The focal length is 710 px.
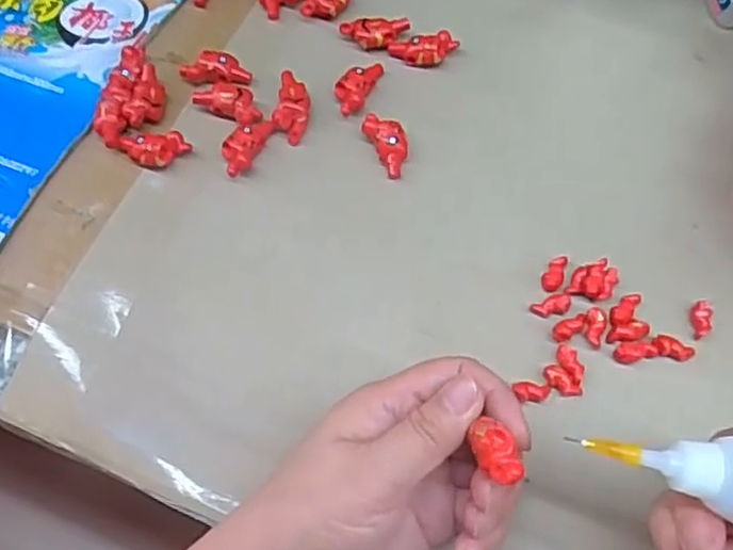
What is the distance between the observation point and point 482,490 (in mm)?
253

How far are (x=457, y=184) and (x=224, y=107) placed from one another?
0.432 ft

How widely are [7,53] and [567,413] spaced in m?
0.37

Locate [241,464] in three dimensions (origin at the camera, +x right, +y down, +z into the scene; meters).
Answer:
(-0.055, 0.083, 0.315)

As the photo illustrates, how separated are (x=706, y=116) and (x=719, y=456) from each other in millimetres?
232

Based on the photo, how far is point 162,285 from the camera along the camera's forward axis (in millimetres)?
350

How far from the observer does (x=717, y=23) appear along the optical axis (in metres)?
0.41

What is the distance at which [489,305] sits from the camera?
0.34 meters

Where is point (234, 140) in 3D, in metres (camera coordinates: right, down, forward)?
(-0.068, -0.070, 0.370)

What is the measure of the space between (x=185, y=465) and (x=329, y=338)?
0.09 m

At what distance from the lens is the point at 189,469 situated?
0.32m

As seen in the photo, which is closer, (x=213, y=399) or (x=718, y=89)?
(x=213, y=399)

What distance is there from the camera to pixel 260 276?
349 millimetres

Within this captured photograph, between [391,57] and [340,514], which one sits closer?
[340,514]

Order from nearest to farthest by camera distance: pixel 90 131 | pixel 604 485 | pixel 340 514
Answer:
1. pixel 340 514
2. pixel 604 485
3. pixel 90 131

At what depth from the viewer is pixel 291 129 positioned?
380 millimetres

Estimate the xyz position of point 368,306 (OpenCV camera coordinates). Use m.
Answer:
(0.001, 0.015, 0.336)

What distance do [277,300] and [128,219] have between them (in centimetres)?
9.2

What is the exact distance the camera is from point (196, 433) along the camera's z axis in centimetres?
32.2

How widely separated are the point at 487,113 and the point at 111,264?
21.2cm

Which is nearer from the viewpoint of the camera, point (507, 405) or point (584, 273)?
point (507, 405)

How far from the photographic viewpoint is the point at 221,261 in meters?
0.35

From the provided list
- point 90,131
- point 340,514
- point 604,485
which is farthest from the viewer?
point 90,131
